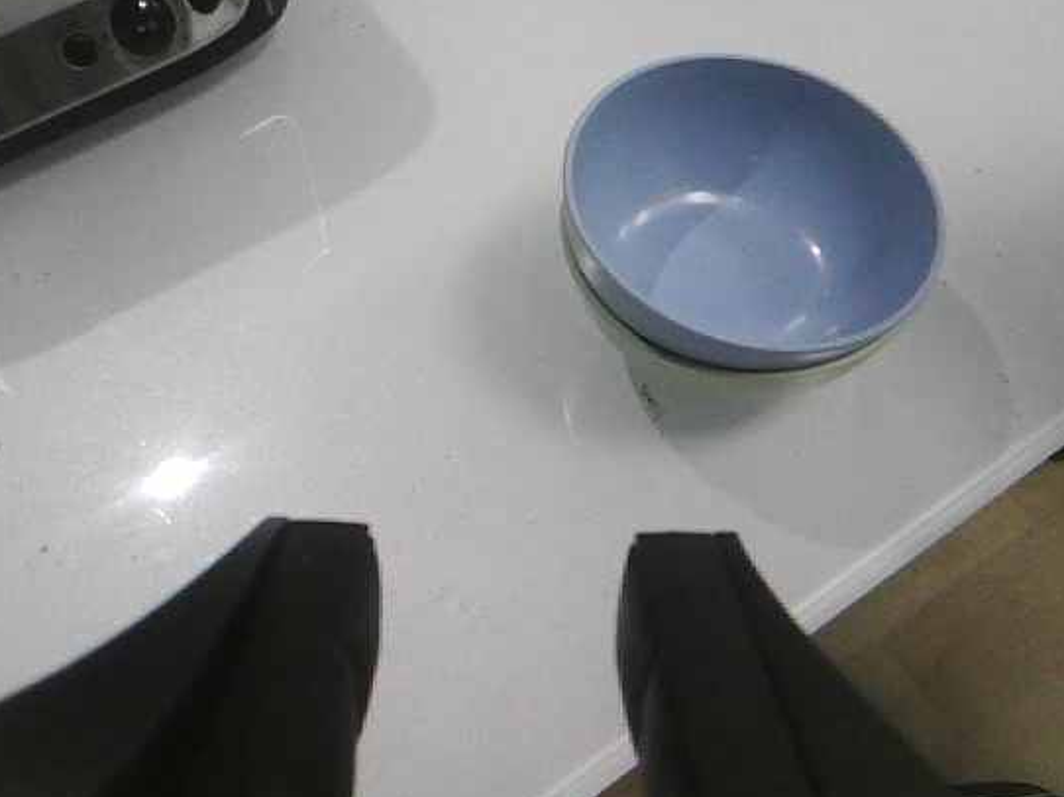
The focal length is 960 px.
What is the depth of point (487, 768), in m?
0.314
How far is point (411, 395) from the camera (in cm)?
38.4
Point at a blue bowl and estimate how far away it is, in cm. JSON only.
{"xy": [752, 216], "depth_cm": 39.2}
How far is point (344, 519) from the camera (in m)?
0.367
